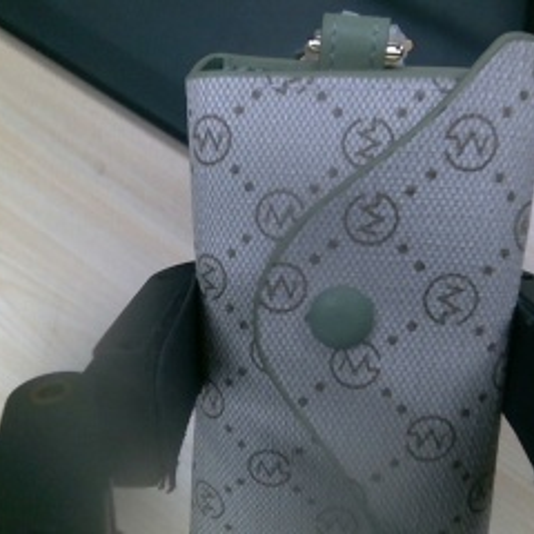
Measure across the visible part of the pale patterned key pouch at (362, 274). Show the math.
True size ≈ 5.1 cm
Endpoints: (199, 274), (519, 274)
Apparent size = 519 − 199 = 320 px
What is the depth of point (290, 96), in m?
0.069
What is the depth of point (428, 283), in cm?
7.2
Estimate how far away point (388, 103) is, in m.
0.068
